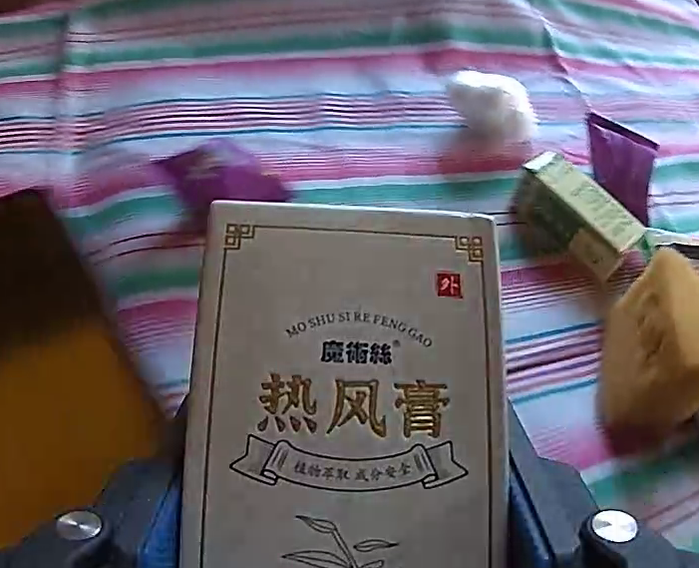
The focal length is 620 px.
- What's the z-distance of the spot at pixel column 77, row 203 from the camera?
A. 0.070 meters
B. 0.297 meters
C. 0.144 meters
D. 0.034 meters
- B
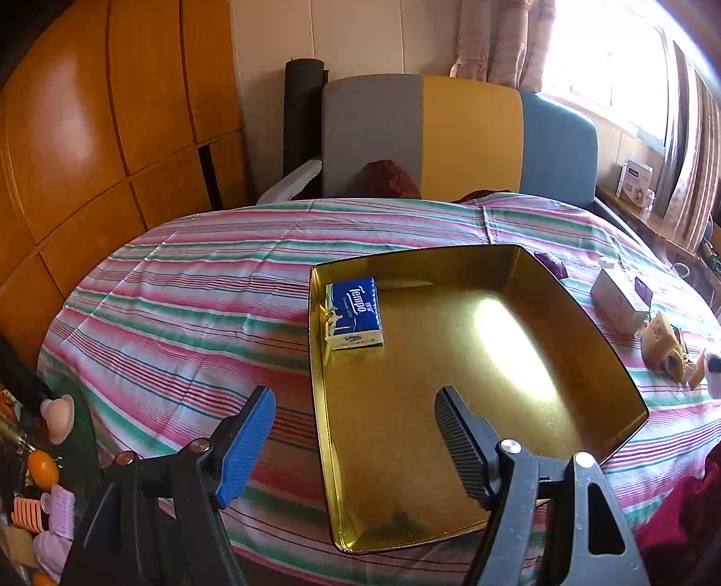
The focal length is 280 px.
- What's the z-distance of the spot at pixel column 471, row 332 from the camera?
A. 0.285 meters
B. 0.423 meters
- A
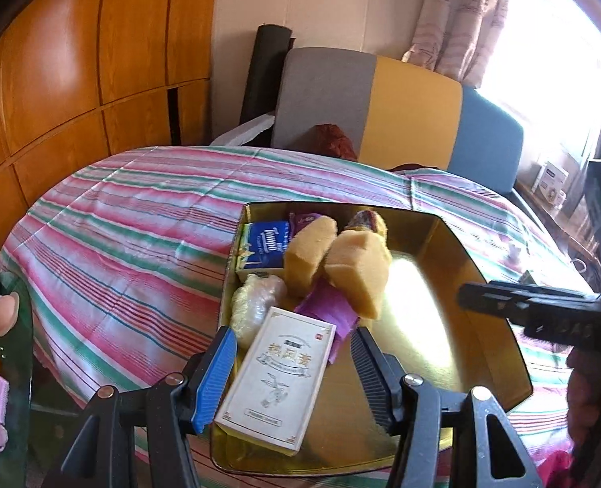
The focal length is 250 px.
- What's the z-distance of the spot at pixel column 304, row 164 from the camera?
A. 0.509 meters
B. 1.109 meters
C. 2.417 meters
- A
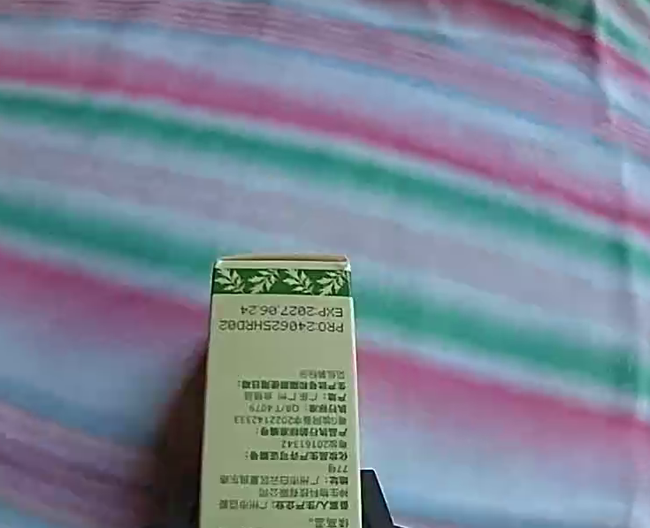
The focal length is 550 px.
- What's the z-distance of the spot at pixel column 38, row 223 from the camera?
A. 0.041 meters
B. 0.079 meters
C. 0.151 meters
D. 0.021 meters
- C
